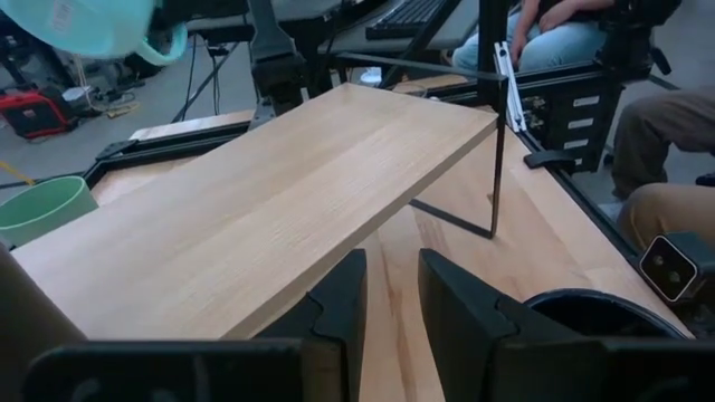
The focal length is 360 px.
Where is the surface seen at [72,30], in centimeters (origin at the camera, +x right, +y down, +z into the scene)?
(-18.3, -11.1, 22.7)

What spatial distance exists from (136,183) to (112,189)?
0.146 ft

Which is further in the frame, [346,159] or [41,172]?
[41,172]

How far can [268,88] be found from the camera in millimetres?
620

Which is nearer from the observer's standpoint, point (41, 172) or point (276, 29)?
point (276, 29)

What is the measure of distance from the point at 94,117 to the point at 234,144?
445.2 cm

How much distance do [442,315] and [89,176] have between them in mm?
757

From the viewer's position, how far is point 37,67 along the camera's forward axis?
3.787 m

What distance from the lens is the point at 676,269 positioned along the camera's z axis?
28.8 cm

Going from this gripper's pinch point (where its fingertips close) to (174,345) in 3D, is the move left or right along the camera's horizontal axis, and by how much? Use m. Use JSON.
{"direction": "left", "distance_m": 0.028}

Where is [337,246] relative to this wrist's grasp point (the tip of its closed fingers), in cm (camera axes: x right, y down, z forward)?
(-2.3, 0.6, 10.6)

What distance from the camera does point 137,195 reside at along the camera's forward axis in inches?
11.68

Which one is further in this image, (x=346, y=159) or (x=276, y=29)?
(x=276, y=29)

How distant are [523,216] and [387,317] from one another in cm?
20.5

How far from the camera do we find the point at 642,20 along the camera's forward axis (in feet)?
1.969

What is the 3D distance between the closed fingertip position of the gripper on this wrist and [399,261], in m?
0.289

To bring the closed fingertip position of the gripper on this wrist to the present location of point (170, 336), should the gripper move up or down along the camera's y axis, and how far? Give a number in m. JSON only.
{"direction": "down", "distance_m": 0.047}

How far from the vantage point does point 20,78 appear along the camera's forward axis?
11.915 feet

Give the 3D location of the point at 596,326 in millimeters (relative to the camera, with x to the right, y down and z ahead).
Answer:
(154, 80, 234)

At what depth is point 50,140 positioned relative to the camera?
11.421ft

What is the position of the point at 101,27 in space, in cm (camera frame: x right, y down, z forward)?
(-16.5, -11.3, 22.7)

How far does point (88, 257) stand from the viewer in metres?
0.241

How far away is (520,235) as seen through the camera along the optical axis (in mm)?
396

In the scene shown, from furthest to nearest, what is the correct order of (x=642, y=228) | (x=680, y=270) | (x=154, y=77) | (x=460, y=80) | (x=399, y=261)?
(x=154, y=77), (x=460, y=80), (x=642, y=228), (x=399, y=261), (x=680, y=270)

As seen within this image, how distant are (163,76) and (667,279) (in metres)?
5.429

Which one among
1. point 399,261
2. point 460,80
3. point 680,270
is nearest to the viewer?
point 680,270

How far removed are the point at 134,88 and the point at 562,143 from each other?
5081mm
